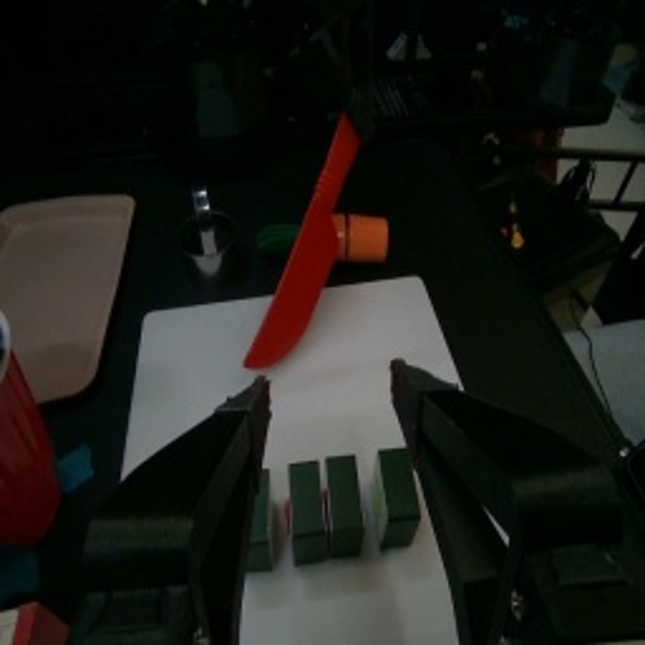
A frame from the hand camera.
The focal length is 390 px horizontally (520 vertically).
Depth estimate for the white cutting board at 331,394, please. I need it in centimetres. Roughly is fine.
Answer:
32 cm
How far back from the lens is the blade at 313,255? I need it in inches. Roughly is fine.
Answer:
13 in
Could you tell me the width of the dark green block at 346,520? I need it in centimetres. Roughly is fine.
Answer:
2 cm
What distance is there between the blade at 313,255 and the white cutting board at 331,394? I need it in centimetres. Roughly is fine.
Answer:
9 cm
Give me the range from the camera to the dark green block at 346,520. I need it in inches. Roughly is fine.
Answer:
9 in
